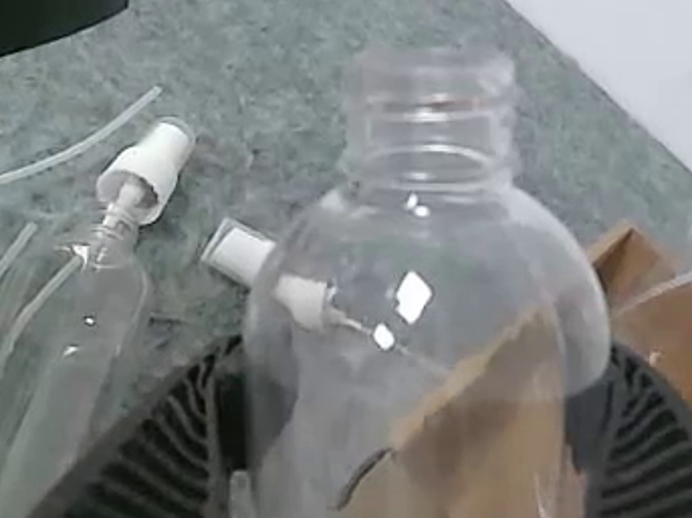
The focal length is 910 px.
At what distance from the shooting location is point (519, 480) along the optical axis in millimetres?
112

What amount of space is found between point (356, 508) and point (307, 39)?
336mm

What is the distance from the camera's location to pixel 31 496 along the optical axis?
264 mm

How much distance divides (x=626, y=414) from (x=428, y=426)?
0.95 inches

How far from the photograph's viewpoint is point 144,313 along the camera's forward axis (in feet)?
1.01

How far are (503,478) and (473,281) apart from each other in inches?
0.95

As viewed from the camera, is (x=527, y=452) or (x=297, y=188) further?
(x=297, y=188)

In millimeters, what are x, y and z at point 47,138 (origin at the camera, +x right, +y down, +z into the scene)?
(-107, -44, 339)

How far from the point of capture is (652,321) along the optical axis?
33.8 cm

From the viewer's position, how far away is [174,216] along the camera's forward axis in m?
0.34

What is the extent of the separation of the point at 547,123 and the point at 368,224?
13.98 inches

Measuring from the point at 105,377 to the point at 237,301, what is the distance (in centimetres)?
5.3

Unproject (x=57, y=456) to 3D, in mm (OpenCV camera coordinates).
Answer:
(-80, 55, 272)

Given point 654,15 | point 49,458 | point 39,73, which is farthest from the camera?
point 654,15

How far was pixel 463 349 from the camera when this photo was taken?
107mm

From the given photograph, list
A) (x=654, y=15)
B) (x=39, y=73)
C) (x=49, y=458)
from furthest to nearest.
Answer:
1. (x=654, y=15)
2. (x=39, y=73)
3. (x=49, y=458)

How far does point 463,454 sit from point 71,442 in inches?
7.56

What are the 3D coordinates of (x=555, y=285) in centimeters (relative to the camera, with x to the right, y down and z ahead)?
(2.6, 0.3, 11.2)

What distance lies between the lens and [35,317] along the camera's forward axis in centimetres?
29.5

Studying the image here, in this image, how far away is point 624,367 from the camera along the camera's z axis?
118 mm

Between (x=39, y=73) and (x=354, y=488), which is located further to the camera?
(x=39, y=73)

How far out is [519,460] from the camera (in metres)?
0.11

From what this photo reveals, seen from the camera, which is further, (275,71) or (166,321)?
(275,71)
